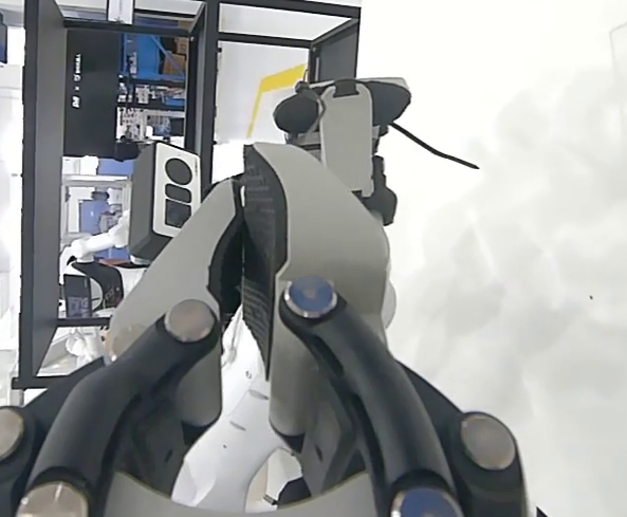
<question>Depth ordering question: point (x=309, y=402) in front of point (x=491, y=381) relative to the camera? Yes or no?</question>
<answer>Yes</answer>
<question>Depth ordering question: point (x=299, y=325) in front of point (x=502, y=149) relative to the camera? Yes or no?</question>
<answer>Yes</answer>
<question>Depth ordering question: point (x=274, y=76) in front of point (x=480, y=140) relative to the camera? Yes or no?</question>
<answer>No</answer>
